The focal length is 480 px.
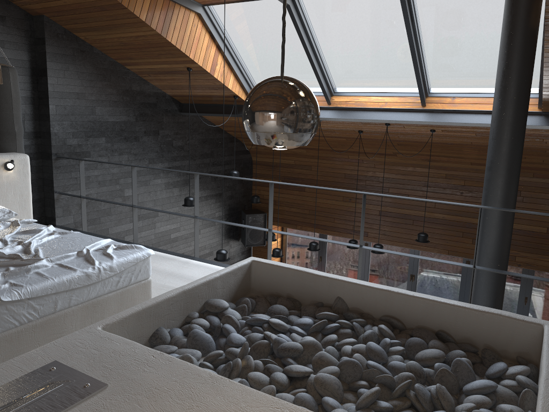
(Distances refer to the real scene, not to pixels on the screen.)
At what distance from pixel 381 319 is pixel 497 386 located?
775mm

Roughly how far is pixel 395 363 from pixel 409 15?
4.03m

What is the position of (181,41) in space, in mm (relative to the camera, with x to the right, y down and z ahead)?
(-1149, -2024, 5872)

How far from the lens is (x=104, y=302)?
288 centimetres

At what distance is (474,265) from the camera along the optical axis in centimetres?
370

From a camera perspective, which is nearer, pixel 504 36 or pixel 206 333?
pixel 206 333

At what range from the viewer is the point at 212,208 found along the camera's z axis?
9.06 metres

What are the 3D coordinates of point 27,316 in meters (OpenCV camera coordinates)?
(-1.28, 0.58, 2.46)

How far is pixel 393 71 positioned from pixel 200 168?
13.1ft

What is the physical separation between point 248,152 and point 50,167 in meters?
4.47

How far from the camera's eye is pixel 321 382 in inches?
79.0

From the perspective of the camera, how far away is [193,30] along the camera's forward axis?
6.03m

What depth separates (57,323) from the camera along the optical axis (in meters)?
2.61

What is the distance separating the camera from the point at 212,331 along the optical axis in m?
2.66

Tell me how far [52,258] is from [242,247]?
7369 mm

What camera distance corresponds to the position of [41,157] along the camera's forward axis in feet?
20.3

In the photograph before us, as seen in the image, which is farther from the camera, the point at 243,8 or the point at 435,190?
the point at 435,190

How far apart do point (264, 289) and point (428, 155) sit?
18.0ft

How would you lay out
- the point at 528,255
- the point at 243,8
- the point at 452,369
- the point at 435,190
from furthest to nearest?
the point at 435,190 → the point at 528,255 → the point at 243,8 → the point at 452,369

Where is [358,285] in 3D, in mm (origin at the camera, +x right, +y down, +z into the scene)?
(497, 475, 2800)

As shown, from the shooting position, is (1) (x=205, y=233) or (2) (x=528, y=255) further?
(1) (x=205, y=233)

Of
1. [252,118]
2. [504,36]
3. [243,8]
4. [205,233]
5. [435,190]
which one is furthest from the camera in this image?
[205,233]

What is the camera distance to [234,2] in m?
5.83
